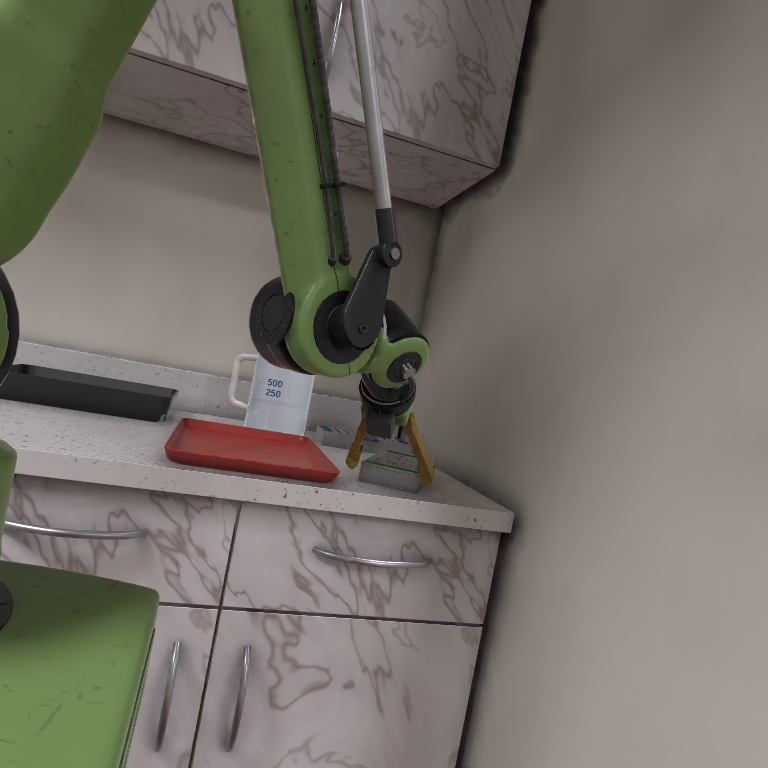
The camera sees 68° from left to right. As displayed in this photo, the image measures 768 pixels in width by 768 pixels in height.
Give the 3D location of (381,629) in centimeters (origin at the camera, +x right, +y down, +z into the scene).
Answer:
(-0.4, 35.1, 81.5)

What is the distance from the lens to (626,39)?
2.646 ft

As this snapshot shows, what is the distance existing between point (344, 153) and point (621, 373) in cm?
75.9

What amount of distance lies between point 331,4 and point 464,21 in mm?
248

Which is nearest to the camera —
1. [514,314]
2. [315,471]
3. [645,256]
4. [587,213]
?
[645,256]

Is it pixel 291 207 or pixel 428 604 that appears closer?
pixel 291 207

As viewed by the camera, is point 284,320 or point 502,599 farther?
point 502,599

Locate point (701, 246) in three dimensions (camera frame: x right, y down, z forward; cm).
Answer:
(33.8, -14.6, 60.6)

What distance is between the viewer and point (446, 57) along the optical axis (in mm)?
1045

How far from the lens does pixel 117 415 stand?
1.013 metres

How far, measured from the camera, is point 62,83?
1.126 feet

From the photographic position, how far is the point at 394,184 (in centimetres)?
129.6

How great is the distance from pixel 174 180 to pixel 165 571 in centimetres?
88.6

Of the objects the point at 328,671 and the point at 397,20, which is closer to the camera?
the point at 328,671

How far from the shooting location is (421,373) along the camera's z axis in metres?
1.371

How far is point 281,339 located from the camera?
1.701ft

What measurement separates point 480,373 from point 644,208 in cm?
43.2

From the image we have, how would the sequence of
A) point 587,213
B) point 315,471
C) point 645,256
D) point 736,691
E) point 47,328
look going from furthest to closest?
1. point 47,328
2. point 587,213
3. point 315,471
4. point 645,256
5. point 736,691

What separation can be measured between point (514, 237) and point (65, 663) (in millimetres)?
920

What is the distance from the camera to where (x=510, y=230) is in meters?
1.050

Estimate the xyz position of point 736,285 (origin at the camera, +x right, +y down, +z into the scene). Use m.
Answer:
(0.343, -0.096, 0.554)

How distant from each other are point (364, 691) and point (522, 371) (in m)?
0.534

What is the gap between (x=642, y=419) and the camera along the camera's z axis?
2.107ft
